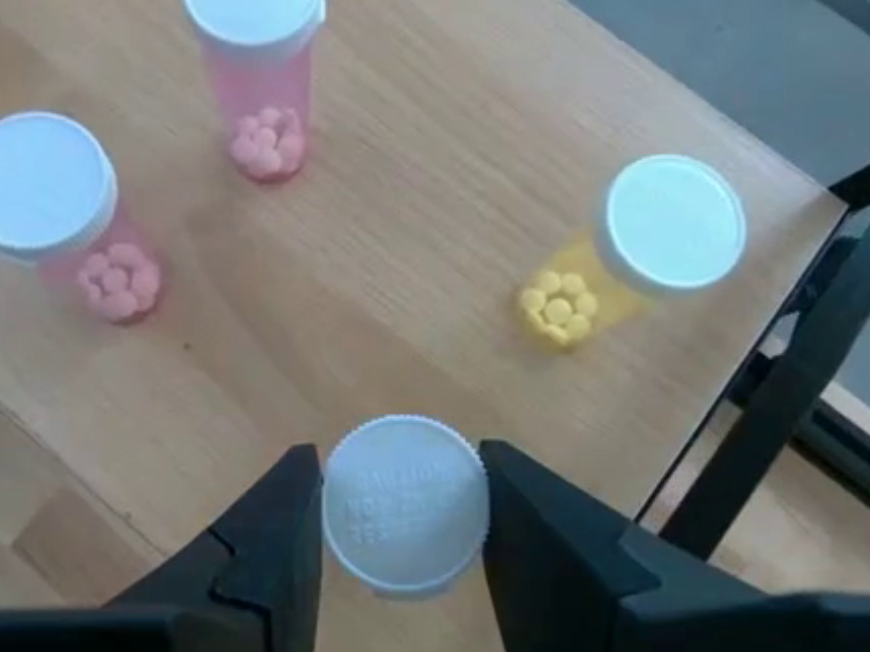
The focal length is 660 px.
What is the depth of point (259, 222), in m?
0.181
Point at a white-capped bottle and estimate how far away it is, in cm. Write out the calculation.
Pixel: (403, 506)
Edges: (405, 415), (405, 596)
Span in the image = 596 - 415 = 181 px
Actual span ≈ 2.7 cm
Depth = focal length · actual span / span in the image = 660 · 2.7 / 181 = 9.8 cm
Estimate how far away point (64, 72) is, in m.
0.186
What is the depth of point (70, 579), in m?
0.298
